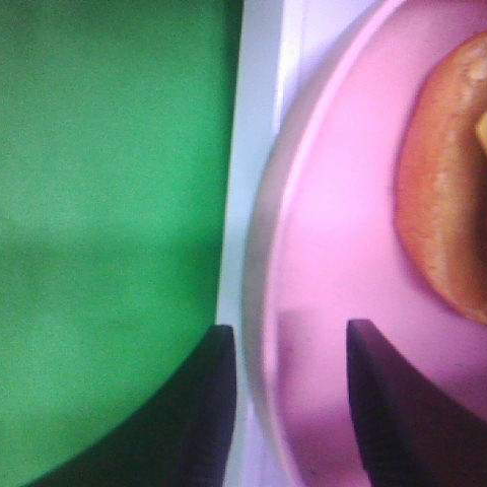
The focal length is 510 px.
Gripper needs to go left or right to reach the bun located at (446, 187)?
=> right
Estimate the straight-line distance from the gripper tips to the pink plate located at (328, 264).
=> ~6.5 cm
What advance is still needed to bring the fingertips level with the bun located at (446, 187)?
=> ~6.8 cm
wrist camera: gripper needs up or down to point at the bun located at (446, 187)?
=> up
